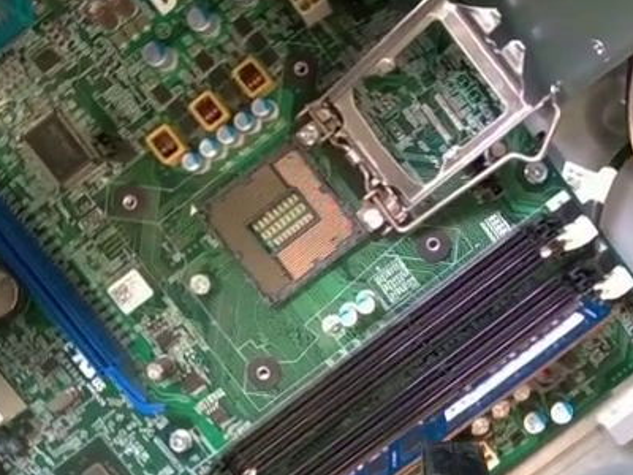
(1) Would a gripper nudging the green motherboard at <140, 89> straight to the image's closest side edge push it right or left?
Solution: left
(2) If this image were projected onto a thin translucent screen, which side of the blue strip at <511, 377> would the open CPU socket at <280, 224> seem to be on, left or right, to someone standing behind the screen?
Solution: right
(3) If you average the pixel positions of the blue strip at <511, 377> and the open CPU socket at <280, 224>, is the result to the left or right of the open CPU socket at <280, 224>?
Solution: right
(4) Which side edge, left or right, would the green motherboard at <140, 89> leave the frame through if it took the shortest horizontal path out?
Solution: left
